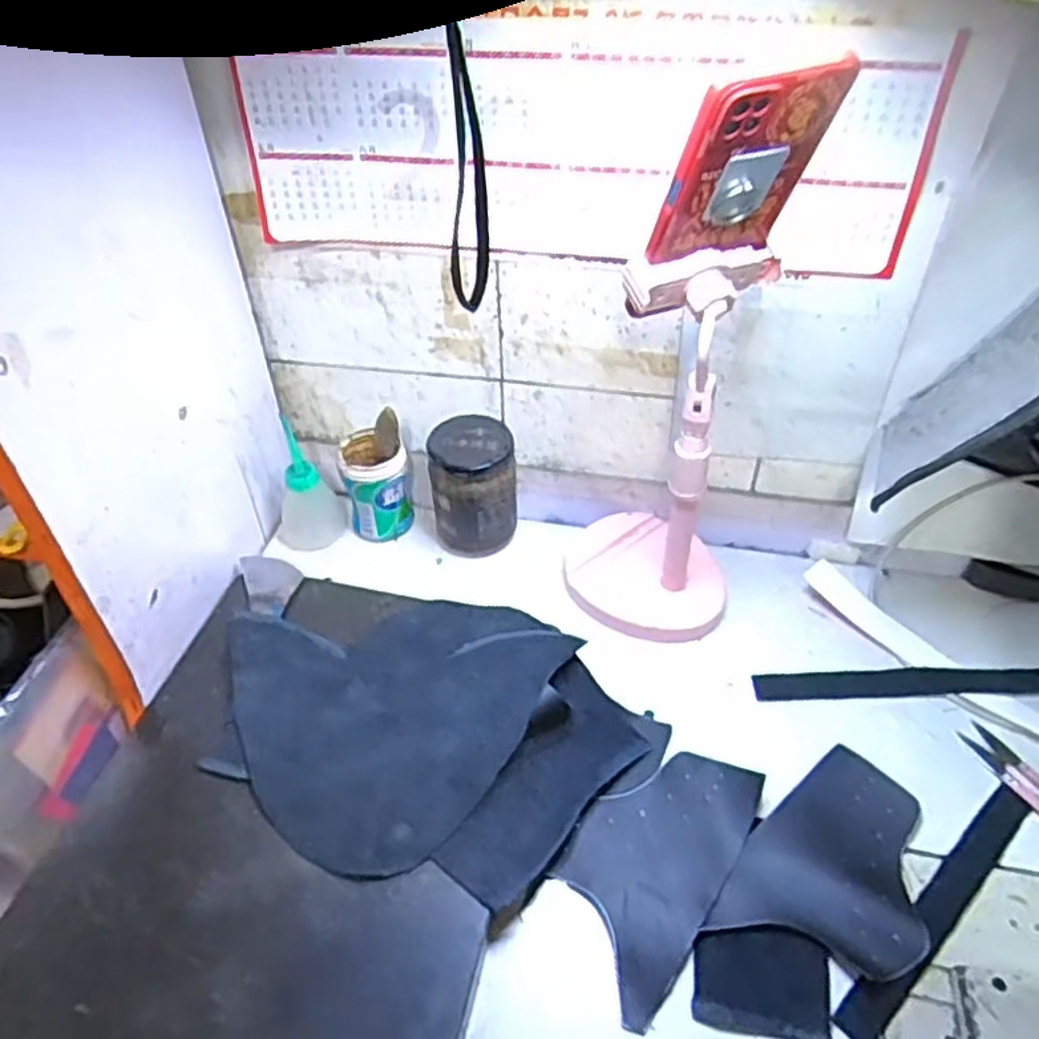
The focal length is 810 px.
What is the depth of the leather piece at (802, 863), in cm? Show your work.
Edges: (842, 745), (750, 928)
Real size across the line of sight ~ 11.9 cm
Size in pixels = sqrt((842 - 750)**2 + (928 - 745)**2) = 205 px
Distance from the camera = focal length * real size / size in pixels = 810 * 11.9 / 205 = 47.0 cm
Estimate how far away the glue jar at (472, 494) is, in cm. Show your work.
Edges: (467, 414), (480, 557)
Real size across the line of sight ~ 11.3 cm
Size in pixels = sqrt((480 - 467)**2 + (557 - 414)**2) = 144 px
Distance from the camera = focal length * real size / size in pixels = 810 * 11.3 / 144 = 63.6 cm
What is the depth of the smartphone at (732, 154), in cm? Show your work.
Edges: (645, 258), (857, 58)
Real size across the line of sight ~ 14.5 cm
Size in pixels = sqrt((857 - 645)**2 + (258 - 58)**2) = 291 px
Distance from the camera = focal length * real size / size in pixels = 810 * 14.5 / 291 = 40.4 cm
